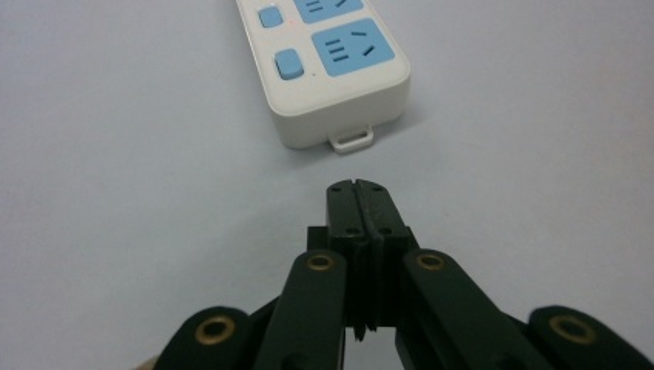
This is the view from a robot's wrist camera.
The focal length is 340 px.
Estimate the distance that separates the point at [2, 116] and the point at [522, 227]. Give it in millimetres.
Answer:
Around 306 mm
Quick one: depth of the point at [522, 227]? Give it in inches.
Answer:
Around 5.9 in
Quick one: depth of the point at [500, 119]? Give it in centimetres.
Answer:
Around 17.8 cm
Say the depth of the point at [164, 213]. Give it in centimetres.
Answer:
Around 16.7 cm
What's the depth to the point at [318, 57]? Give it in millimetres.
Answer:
Around 167 mm
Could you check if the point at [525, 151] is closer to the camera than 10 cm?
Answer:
No
